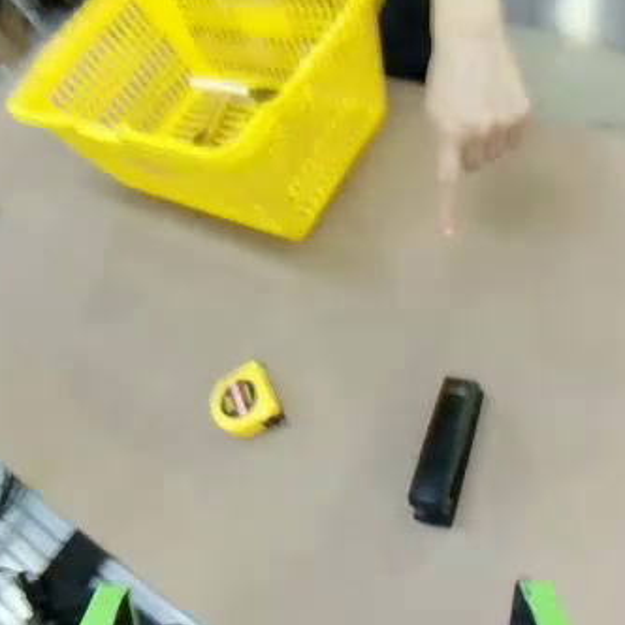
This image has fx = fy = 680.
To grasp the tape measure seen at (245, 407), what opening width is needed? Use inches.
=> 2.4 inches.
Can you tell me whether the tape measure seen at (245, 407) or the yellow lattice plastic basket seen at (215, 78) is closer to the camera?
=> The tape measure.
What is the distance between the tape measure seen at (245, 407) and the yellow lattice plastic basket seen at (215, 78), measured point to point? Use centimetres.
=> 46.5 centimetres.
